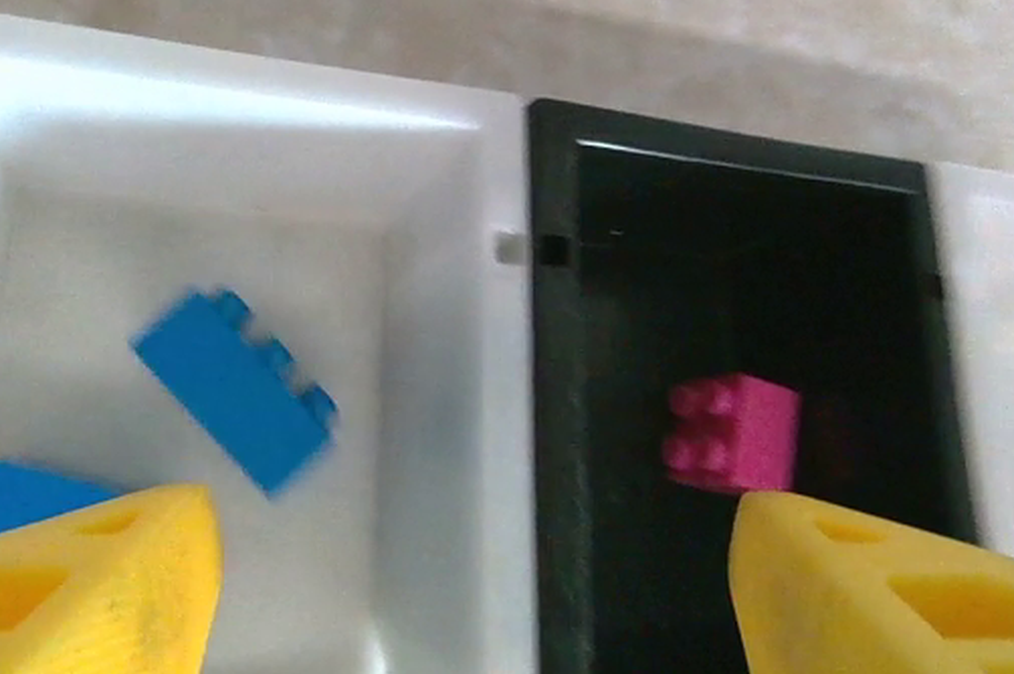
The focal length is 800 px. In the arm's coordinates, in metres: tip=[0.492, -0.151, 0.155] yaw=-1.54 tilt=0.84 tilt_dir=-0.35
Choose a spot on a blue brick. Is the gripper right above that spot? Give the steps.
Blue brick: pixel (233, 384)
Where the gripper would land: (280, 507)
Gap right in the picture ~ -0.018 m
Gap up in the picture ~ 0.028 m
Picture right, in the arm's axes = (cos(yaw), sin(yaw)) = (cos(-1.54), sin(-1.54)) = (0.031, -1.000)
Picture up, in the arm's axes = (-sin(yaw), cos(yaw)) = (1.000, 0.031)
Move = gap right * picture right + gap up * picture up = -0.018 * (0.031, -1.000) + 0.028 * (1.000, 0.031) = (0.027, 0.019) m
New position = tip + move = (0.492, -0.151) + (0.027, 0.019) = (0.519, -0.132) m
Length of the move = sqrt(0.027**2 + 0.019**2) = 0.033 m
Lined up (within 0.02 m)? 0.033 >= 0.02, so no
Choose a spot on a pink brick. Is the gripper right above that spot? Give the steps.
Pink brick: pixel (732, 444)
Where the gripper would land: (280, 507)
Gap right in the picture ~ 0.121 m
Gap up in the picture ~ 0.018 m
Picture right, in the arm's axes = (cos(yaw), sin(yaw)) = (cos(-1.54), sin(-1.54)) = (0.031, -1.000)
Picture up, in the arm's axes = (-sin(yaw), cos(yaw)) = (1.000, 0.031)
Move = gap right * picture right + gap up * picture up = 0.121 * (0.031, -1.000) + 0.018 * (1.000, 0.031) = (0.022, -0.120) m
New position = tip + move = (0.492, -0.151) + (0.022, -0.120) = (0.514, -0.271) m
Length of the move = sqrt(0.022**2 + (-0.120)**2) = 0.122 m
Lined up (within 0.02 m)? 0.122 >= 0.02, so no
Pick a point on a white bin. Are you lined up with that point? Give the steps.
White bin: pixel (45, 178)
Where the gripper would land: (280, 507)
Gap right in the picture ~ -0.066 m
Gap up in the picture ~ 0.076 m
Picture right, in the arm's axes = (cos(yaw), sin(yaw)) = (cos(-1.54), sin(-1.54)) = (0.031, -1.000)
Picture up, in the arm's axes = (-sin(yaw), cos(yaw)) = (1.000, 0.031)
Move = gap right * picture right + gap up * picture up = -0.066 * (0.031, -1.000) + 0.076 * (1.000, 0.031) = (0.074, 0.068) m
New position = tip + move = (0.492, -0.151) + (0.074, 0.068) = (0.566, -0.083) m
Length of the move = sqrt(0.074**2 + 0.068**2) = 0.100 m
Lined up (within 0.02 m)? 0.100 >= 0.02, so no
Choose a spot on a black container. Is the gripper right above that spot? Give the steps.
Black container: pixel (705, 253)
Where the gripper would land: (280, 507)
Gap right in the picture ~ 0.130 m
Gap up in the picture ~ 0.080 m
Picture right, in the arm's axes = (cos(yaw), sin(yaw)) = (cos(-1.54), sin(-1.54)) = (0.031, -1.000)
Picture up, in the arm's axes = (-sin(yaw), cos(yaw)) = (1.000, 0.031)
Move = gap right * picture right + gap up * picture up = 0.130 * (0.031, -1.000) + 0.080 * (1.000, 0.031) = (0.084, -0.128) m
New position = tip + move = (0.492, -0.151) + (0.084, -0.128) = (0.576, -0.279) m
Length of the move = sqrt(0.084**2 + (-0.128)**2) = 0.153 m
Lined up (within 0.02 m)? 0.153 >= 0.02, so no
